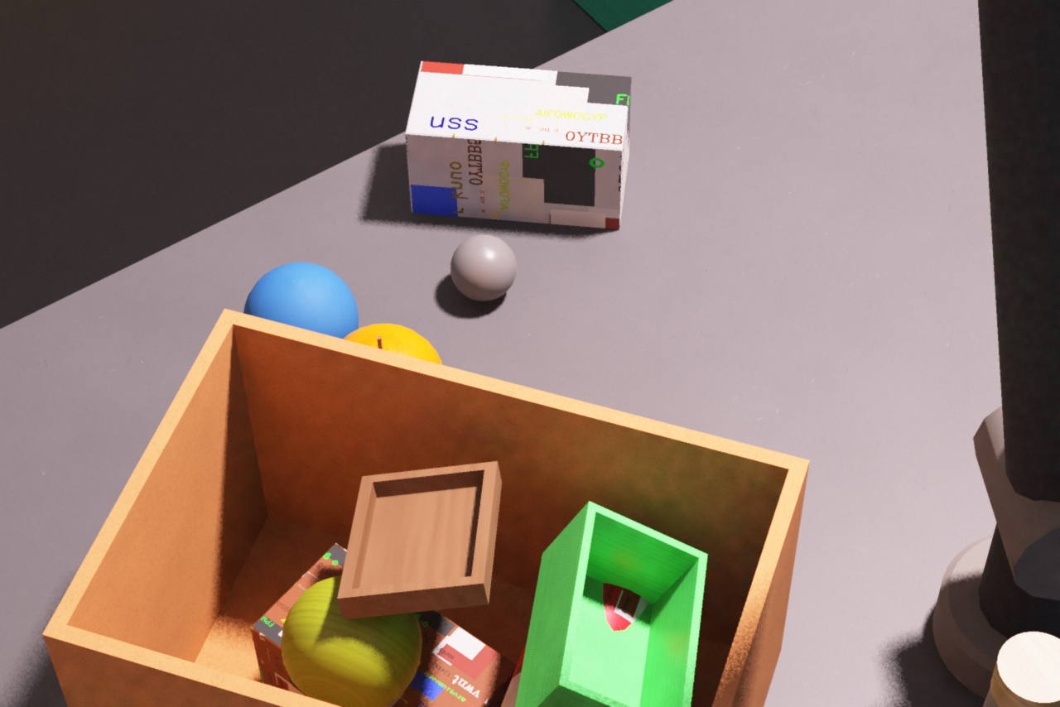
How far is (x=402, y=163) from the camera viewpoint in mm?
1377

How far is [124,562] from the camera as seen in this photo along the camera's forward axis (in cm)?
101.2

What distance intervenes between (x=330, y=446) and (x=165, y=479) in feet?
0.382

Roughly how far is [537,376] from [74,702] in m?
0.372

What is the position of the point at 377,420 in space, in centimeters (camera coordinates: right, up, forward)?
(-7.7, -3.4, 109.5)

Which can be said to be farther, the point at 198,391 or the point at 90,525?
the point at 90,525

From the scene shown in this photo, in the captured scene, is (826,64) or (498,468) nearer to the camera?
(498,468)

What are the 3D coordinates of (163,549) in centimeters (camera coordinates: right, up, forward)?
(-17.9, -9.6, 105.7)

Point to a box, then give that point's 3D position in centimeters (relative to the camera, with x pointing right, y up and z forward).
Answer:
[518,144], at (-0.7, 12.5, 129.1)

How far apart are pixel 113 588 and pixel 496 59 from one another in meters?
1.666

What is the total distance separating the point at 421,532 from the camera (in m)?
1.034

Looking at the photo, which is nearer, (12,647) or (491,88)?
(12,647)

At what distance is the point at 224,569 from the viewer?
1153 mm

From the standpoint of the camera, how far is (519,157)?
4.263 ft

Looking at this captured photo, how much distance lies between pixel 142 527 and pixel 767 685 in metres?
0.330

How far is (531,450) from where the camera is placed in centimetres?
107.1

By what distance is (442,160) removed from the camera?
4.295 feet

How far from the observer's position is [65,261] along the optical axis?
2401mm
